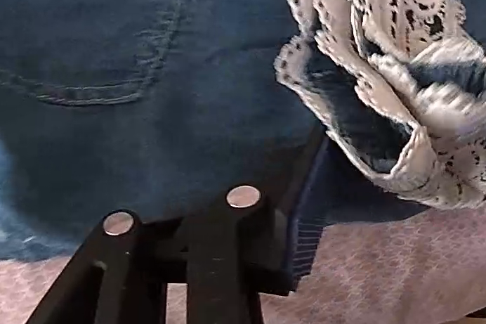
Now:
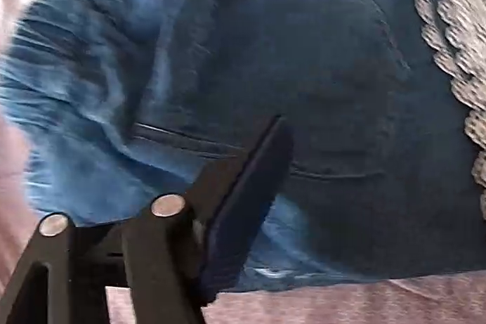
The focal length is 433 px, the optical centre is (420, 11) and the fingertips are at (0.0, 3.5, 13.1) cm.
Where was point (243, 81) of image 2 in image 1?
out of view
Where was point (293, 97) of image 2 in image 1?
out of view
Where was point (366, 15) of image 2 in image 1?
out of view
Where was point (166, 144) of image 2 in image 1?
out of view
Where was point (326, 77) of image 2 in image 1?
out of view
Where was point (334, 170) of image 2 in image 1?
[80, 94]
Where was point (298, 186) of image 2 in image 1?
[23, 113]
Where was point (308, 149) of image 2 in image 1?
[50, 65]
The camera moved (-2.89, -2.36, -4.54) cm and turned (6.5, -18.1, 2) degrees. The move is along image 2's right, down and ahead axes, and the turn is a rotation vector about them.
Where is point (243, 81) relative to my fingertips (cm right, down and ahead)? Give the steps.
Same point in image 1: out of view, so can't triangulate
Depth ≈ 16.2 cm
Right of the camera ≈ -7.1 cm
Down from the camera ≈ 2.8 cm
From the fingertips = (right, down, depth) - fingertips = (-7.1, 2.8, 16.2) - (0.0, 3.5, 13.1) = (-7.1, -0.7, 3.1) cm
Between the fingers? no
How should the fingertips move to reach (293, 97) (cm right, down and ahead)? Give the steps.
Same point in image 1: out of view, so can't triangulate
Depth ≈ 17.3 cm
Right of the camera ≈ -5.3 cm
Down from the camera ≈ 3.6 cm
From the fingertips = (right, down, depth) - fingertips = (-5.3, 3.6, 17.3) - (0.0, 3.5, 13.1) = (-5.3, 0.1, 4.2) cm
Between the fingers? no
